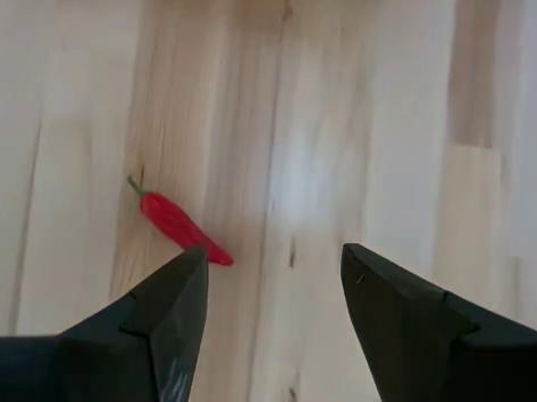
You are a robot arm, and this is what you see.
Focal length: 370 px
### how far do I still have to push forward to be even with the small red chilli
(in millimeters)
80

### Should the hand be moved left or right to match up with the small red chilli?
left

